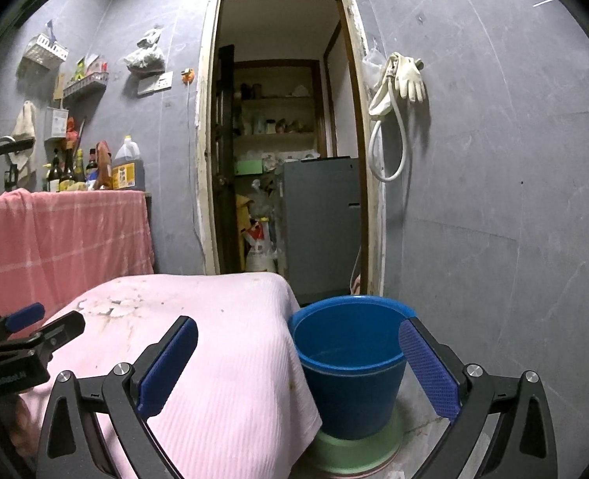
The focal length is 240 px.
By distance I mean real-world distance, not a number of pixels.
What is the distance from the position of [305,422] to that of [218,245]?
2.782 ft

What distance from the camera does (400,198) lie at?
966mm

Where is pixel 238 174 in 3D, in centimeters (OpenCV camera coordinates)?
(-46.3, -54.1, 192.7)

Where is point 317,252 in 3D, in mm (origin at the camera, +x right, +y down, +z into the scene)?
(133, 75, 1362)

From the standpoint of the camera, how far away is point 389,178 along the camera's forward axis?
86.2 centimetres

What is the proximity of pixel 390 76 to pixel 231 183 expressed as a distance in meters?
1.319

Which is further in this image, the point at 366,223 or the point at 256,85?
the point at 256,85

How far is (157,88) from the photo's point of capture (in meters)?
0.766

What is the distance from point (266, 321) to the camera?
304mm

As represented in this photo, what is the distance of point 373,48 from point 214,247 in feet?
3.864

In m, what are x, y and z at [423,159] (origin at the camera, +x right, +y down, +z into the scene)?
(0.484, -0.303, 0.780)

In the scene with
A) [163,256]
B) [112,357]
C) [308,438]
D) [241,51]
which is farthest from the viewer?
[241,51]

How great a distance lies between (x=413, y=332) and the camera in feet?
0.303

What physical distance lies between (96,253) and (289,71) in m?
2.324

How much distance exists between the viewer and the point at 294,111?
2076 mm

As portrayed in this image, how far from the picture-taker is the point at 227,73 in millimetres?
1548

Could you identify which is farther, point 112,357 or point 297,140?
point 297,140

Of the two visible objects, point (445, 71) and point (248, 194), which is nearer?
point (445, 71)

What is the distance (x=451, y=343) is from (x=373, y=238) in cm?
55.5

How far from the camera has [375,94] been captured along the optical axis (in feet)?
2.807

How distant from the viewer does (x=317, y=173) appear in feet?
4.240

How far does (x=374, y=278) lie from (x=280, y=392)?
0.906 m

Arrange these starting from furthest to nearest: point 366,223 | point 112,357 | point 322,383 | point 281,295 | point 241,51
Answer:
point 241,51 > point 366,223 > point 281,295 > point 322,383 > point 112,357
